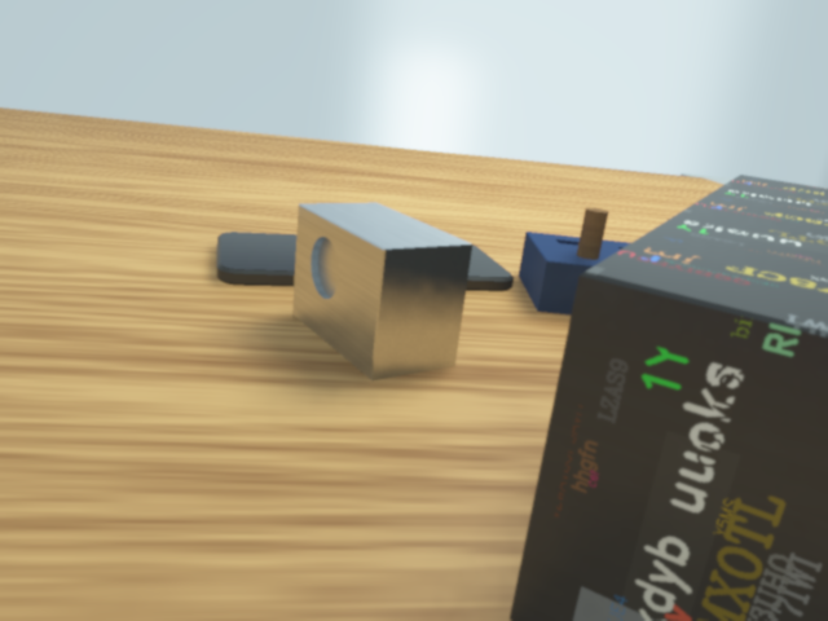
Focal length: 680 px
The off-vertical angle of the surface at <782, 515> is 0°.
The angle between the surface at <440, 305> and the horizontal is 90°.
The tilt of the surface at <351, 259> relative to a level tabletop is 90°.
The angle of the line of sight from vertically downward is 70°.
